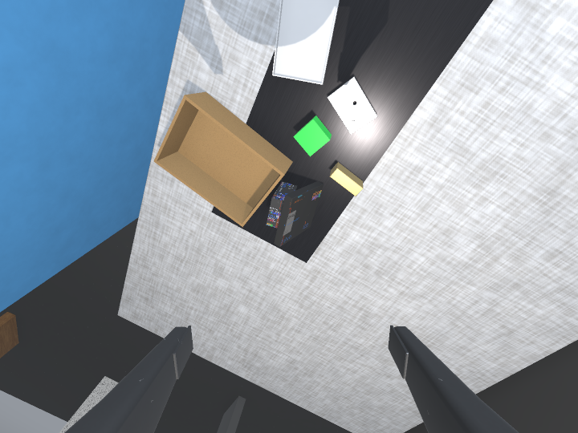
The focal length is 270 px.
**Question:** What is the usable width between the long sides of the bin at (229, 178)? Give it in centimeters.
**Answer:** 12.4 centimetres

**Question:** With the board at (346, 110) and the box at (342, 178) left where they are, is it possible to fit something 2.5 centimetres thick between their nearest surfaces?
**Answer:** yes

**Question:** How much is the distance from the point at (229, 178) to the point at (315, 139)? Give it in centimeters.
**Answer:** 19.5 centimetres

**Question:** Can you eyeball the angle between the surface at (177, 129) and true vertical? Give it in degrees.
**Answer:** 0 deg

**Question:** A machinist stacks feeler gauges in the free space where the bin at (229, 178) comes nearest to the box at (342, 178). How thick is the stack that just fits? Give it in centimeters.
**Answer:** 7.0 centimetres

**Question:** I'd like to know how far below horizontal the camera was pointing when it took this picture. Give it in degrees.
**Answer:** 60 deg

